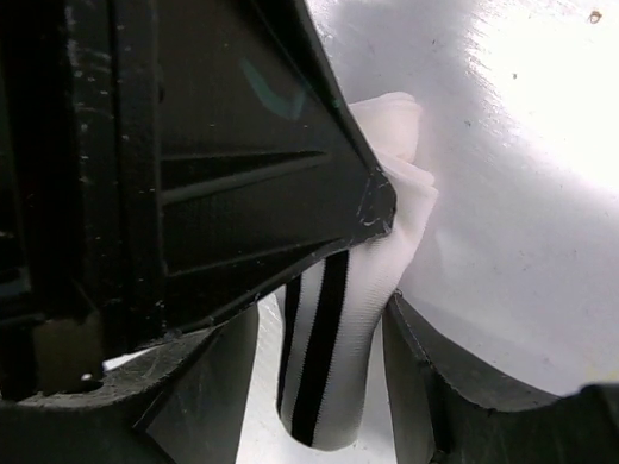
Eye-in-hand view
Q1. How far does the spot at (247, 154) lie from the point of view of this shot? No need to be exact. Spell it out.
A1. Eight centimetres.

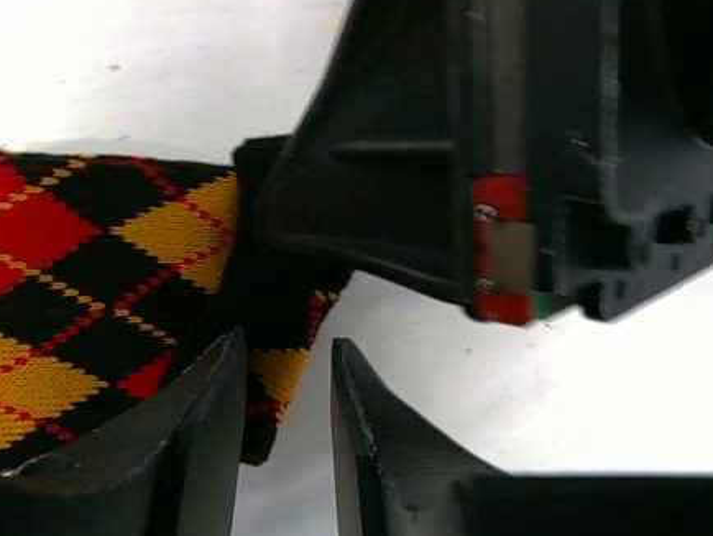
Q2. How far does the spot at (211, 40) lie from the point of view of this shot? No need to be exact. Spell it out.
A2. Seventeen centimetres.

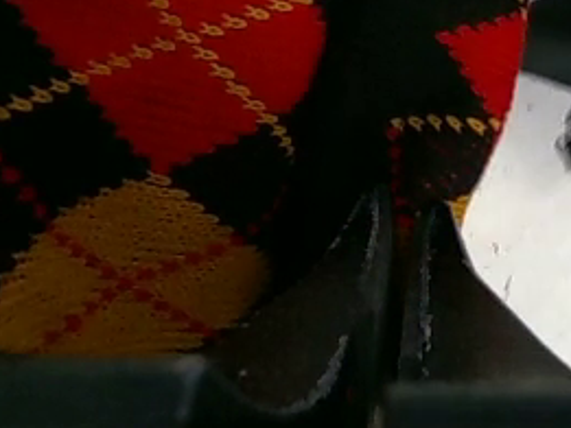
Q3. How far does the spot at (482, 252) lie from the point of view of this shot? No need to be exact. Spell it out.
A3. Twenty-one centimetres.

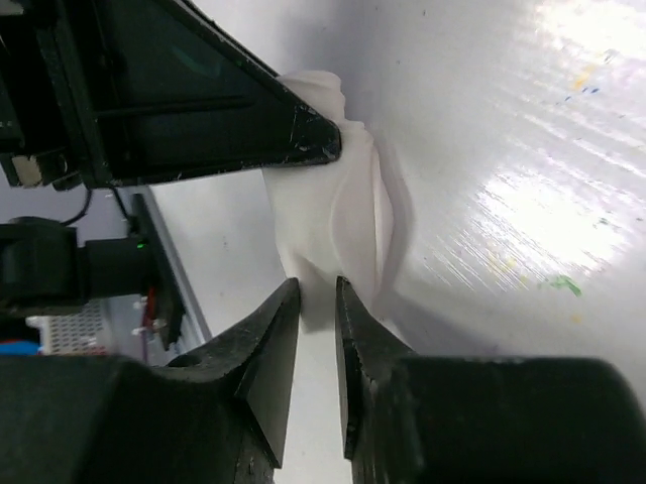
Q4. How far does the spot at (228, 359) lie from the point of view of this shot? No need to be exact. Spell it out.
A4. Eight centimetres.

